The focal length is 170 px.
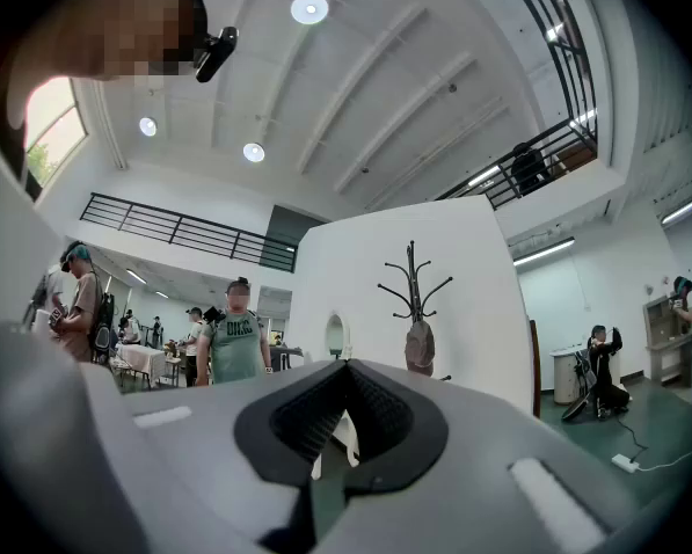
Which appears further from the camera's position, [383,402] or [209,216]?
[209,216]

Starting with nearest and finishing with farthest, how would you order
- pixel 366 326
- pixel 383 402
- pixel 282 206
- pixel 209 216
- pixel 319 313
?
1. pixel 383 402
2. pixel 366 326
3. pixel 319 313
4. pixel 209 216
5. pixel 282 206

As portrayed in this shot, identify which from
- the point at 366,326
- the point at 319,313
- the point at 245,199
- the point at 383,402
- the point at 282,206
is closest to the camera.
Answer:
the point at 383,402

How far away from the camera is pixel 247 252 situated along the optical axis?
163.09 inches

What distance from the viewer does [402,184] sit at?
220.93 inches

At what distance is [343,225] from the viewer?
8.560 feet

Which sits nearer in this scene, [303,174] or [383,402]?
[383,402]

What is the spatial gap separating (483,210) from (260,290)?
4.490m

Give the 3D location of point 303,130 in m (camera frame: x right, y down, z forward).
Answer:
(-1.223, -4.149, 4.016)

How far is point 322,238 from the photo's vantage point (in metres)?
3.270

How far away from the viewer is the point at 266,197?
5.007m

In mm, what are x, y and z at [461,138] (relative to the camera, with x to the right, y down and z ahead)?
(3286, -3931, 3620)

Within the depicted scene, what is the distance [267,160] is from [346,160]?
259.2 centimetres

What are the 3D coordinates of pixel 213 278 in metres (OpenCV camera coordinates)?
(-3.244, 0.050, 3.716)

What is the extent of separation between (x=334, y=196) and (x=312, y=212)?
1353mm

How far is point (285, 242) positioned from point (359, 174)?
11.440 feet

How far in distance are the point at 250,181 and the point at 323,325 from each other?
5.221m

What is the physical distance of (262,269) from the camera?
4.209 metres

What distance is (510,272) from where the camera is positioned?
692 mm

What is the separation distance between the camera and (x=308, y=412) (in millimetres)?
61

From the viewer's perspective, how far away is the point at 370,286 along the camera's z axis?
66.81 inches

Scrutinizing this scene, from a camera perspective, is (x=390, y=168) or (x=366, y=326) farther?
(x=390, y=168)

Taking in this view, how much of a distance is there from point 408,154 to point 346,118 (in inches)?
86.57
